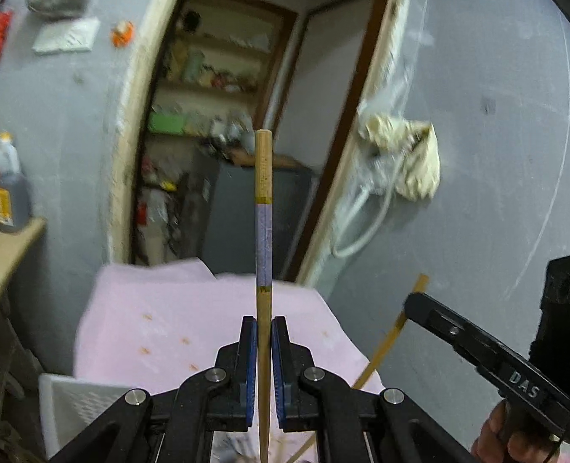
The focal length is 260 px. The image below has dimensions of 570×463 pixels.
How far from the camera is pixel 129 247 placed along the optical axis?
2.416ft

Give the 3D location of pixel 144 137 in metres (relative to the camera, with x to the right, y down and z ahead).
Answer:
(-0.806, -0.575, 1.294)

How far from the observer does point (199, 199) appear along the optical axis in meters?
1.241

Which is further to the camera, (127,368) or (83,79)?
(83,79)

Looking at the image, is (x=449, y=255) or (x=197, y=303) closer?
(x=197, y=303)

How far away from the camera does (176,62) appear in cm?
142.4

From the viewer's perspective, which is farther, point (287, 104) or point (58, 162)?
point (287, 104)

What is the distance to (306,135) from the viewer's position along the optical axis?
1415 millimetres

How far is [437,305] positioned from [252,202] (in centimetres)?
106.9

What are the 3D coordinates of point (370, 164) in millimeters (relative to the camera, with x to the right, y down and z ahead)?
(261, -206, 742)

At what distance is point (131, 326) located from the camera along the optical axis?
32.3 centimetres

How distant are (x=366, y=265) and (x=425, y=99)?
0.649 metres

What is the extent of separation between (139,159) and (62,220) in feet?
2.676

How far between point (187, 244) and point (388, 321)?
1.136 m

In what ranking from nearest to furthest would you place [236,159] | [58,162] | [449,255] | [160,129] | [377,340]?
[58,162], [449,255], [377,340], [236,159], [160,129]

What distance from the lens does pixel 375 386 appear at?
0.364 meters

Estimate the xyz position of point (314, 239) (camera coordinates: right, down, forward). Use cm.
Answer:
(11.4, 3.0, 98.8)

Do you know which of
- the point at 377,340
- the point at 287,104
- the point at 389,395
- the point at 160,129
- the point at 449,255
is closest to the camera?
the point at 389,395

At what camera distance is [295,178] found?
1.234 meters

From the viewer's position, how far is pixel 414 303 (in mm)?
150

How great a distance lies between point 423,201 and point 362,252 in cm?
31.5

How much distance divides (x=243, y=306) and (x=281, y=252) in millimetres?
924

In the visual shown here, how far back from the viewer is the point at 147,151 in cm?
167.2
